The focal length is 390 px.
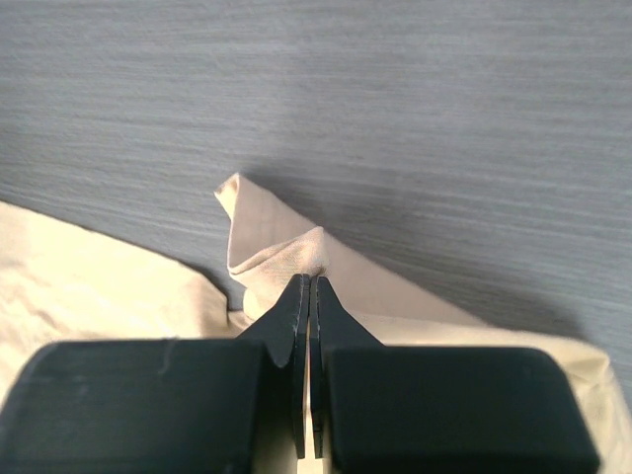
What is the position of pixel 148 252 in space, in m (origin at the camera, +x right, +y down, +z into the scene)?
(-0.132, 0.012, 0.301)

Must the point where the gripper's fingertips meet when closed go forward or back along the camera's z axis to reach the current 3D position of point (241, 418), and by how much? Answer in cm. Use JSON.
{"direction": "back", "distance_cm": 11.5}

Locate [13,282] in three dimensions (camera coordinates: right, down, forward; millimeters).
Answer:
(-283, 43, 356)

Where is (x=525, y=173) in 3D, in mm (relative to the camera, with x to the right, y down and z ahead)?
(115, -35, 212)

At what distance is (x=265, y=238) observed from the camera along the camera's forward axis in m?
0.238

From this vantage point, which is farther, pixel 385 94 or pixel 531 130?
pixel 385 94

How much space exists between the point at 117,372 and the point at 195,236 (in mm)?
263

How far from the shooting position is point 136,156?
0.298 m

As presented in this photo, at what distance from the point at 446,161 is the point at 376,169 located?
4.1cm

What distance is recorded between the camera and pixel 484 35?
0.700ft

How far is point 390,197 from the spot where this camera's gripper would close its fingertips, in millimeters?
108

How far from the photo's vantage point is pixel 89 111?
31.1cm

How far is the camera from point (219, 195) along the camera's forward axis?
0.273 meters

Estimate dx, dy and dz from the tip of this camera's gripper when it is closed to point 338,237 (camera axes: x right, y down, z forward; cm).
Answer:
(1.6, -1.7, 10.0)

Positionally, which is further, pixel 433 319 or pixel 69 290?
pixel 69 290

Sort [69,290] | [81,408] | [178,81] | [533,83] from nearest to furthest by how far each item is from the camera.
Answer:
[81,408]
[533,83]
[178,81]
[69,290]

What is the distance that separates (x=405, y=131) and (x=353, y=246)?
77 millimetres

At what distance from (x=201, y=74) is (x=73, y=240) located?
0.181 meters

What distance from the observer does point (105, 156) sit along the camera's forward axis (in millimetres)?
308

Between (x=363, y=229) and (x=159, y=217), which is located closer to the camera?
(x=363, y=229)

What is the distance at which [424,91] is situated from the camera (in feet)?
0.741

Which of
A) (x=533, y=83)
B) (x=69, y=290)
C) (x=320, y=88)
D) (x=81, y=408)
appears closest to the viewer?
(x=81, y=408)

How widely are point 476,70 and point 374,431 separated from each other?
0.759 feet

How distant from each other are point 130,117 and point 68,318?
7.25 inches

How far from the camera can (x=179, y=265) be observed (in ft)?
0.958

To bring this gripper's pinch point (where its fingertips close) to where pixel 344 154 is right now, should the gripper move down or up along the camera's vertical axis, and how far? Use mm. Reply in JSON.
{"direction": "up", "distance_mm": 70}

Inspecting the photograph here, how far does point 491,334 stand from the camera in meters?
0.210
